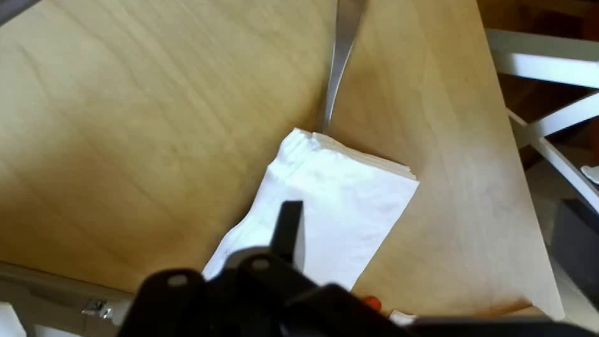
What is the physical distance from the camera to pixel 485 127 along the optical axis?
0.486 metres

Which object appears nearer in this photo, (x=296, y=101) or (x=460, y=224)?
(x=296, y=101)

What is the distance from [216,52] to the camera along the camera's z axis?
0.343 m

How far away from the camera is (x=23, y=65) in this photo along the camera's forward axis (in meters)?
0.304

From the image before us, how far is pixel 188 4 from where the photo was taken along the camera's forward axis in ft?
1.052

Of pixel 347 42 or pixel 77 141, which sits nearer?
pixel 77 141

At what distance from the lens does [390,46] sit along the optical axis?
1.294 feet

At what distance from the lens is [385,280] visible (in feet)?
1.788

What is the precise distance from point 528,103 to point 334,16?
59.05 inches

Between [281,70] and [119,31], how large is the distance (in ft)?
0.384

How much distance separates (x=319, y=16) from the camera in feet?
1.175

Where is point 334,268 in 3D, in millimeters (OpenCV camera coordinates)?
(37, 103, 481)

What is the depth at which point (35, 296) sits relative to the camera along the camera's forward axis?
343 mm

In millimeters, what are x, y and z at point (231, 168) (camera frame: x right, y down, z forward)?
(-56, 0, 395)

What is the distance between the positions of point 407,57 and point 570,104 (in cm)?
24.6

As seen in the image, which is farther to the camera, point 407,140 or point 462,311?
point 462,311

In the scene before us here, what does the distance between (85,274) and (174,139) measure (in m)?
0.132

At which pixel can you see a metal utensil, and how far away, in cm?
[345, 47], 37.1 cm
